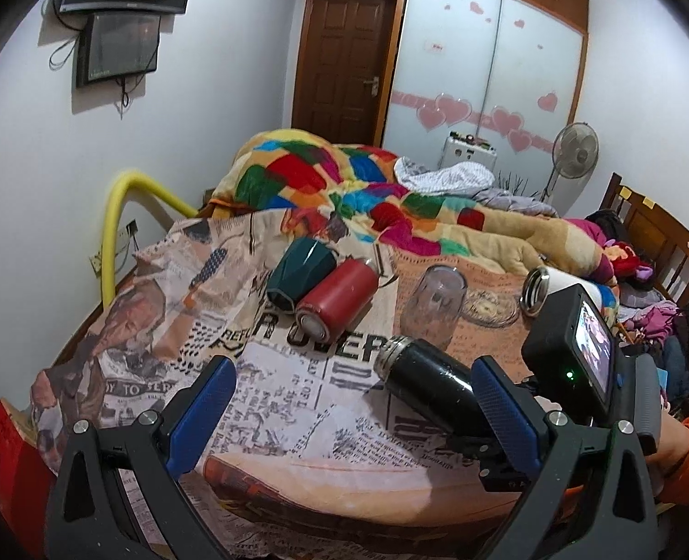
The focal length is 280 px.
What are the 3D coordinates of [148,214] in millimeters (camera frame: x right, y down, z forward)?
(-978, -320, 1121)

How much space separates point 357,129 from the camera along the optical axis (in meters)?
2.490

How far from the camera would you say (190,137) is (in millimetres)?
1269

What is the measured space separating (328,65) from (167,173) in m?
1.920

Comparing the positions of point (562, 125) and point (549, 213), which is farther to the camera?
point (562, 125)

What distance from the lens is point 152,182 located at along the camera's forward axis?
1.021 metres

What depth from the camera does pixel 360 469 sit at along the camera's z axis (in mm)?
217

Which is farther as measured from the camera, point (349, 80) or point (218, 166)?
point (349, 80)

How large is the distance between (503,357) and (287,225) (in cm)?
49.9

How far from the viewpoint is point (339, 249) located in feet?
1.849

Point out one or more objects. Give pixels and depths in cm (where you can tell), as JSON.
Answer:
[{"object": "red flask", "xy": [339, 299], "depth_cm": 31.5}, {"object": "clear glass", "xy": [435, 304]}, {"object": "newspaper-print cloth", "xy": [284, 395], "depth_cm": 27.1}, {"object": "glass dish", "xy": [490, 304]}, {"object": "white flask", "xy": [569, 279]}, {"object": "black cup", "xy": [426, 386], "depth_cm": 21.9}]

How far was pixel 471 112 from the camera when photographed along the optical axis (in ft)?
5.528

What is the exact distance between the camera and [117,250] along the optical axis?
3.099 ft

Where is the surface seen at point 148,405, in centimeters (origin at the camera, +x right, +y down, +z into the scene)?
(-24.8, 15.8, 26.4)

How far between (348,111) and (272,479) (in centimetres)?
285.0

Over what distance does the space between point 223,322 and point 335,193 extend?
51.0cm

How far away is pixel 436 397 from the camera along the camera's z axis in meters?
0.213

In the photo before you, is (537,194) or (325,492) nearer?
(325,492)
